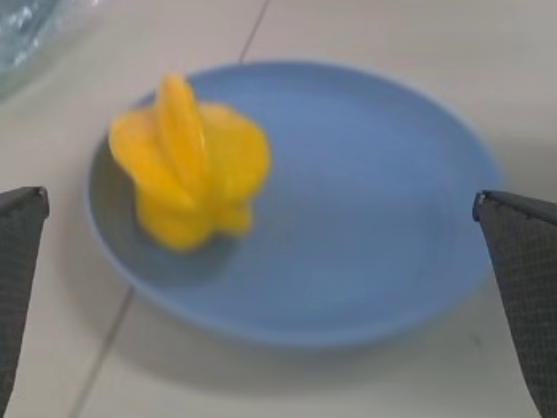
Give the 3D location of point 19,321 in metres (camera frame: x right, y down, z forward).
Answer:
(-0.037, 0.016, 0.088)

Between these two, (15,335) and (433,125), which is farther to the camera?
(433,125)

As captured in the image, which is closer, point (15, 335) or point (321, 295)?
point (15, 335)

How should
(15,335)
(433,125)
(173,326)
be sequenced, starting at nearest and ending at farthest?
(15,335), (173,326), (433,125)

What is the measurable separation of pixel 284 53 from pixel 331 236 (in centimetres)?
17.7

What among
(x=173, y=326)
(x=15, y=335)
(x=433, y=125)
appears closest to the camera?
(x=15, y=335)

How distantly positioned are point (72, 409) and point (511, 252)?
7.46 inches

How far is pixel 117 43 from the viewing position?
43.2cm

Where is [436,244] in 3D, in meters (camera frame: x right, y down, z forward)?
(0.069, 0.015, 0.291)

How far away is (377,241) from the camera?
0.29 m

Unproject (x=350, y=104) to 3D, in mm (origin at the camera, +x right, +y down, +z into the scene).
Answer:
(40, -59, 359)

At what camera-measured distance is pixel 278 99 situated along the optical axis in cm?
36.1

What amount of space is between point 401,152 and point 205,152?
0.12 m

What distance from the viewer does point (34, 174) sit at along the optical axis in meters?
0.33

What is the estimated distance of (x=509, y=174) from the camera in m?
0.34

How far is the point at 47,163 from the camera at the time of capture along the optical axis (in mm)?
335

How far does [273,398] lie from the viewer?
0.24m

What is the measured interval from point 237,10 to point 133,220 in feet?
0.80

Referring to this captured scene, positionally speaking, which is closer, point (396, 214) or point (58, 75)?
point (396, 214)

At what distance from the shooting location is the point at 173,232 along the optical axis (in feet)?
0.87

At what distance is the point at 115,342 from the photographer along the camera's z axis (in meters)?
0.26

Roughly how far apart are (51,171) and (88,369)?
0.13 m

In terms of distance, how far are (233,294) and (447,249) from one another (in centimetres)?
9.6
